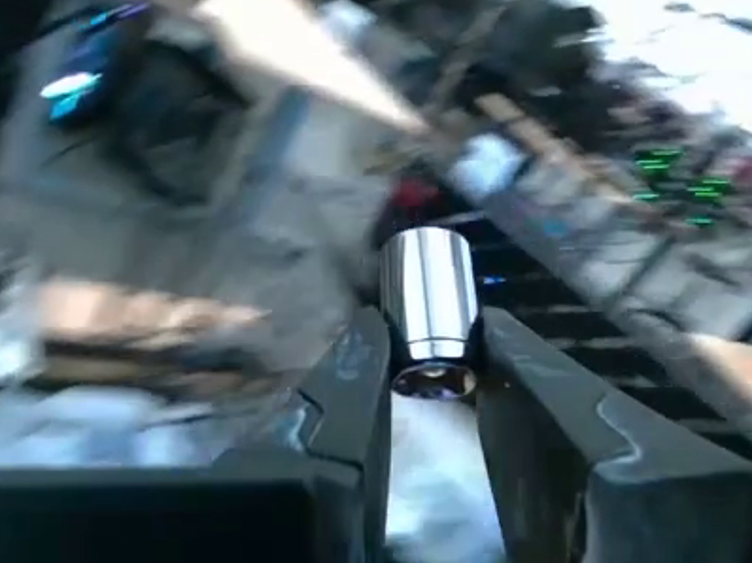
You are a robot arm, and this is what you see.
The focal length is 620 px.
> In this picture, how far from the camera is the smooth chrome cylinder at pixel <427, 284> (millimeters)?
104
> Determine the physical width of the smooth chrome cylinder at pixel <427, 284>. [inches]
0.6
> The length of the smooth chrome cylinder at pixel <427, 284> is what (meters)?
0.030
